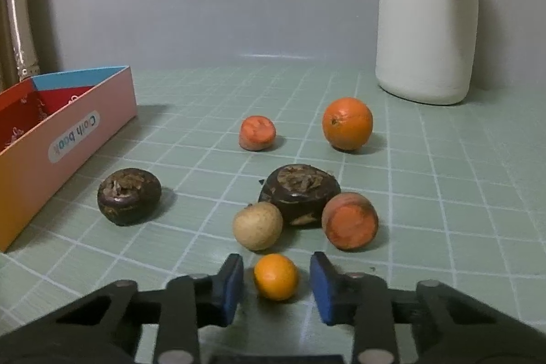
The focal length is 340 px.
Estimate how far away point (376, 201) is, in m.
0.22
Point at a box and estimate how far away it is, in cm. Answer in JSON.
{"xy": [34, 164], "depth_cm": 20.4}
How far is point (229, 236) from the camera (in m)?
0.20
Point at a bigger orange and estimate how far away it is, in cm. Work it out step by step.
Position in the image: (347, 123)
Edge pixels: (347, 97), (347, 152)
Size in the image = 152 - 97 = 55 px
True size ~ 4.4 cm
Distance = focal length * true size / size in the image = 340 * 4.4 / 55 = 27.2 cm
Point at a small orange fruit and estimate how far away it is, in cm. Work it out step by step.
Position in the image: (275, 276)
Edge pixels: (276, 253), (276, 302)
Size in the image = 302 - 253 = 49 px
True size ~ 2.3 cm
Distance = focal length * true size / size in the image = 340 * 2.3 / 49 = 16.0 cm
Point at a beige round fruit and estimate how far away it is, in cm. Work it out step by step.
Position in the image: (258, 225)
Edge pixels: (236, 240), (281, 213)
Size in the image = sqrt((281 - 236)**2 + (240 - 213)**2) = 52 px
True size ~ 2.7 cm
Distance = focal length * true size / size in the image = 340 * 2.7 / 52 = 17.7 cm
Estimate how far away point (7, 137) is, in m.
0.32
